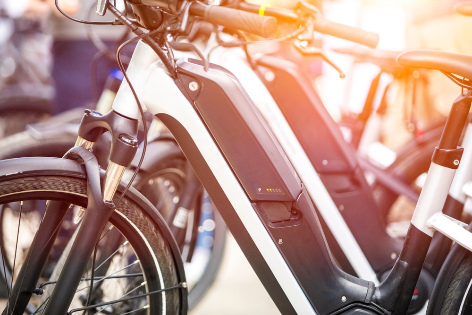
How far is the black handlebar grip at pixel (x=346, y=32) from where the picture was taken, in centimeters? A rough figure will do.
125 cm.

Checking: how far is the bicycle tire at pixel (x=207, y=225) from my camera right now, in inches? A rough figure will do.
66 in.

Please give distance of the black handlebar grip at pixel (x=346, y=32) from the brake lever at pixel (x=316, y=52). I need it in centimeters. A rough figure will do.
9 cm.

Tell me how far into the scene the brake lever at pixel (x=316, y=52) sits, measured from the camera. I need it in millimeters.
1324 mm.

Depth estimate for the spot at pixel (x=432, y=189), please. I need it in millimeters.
1189 mm.

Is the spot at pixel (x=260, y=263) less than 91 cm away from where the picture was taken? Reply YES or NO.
NO.

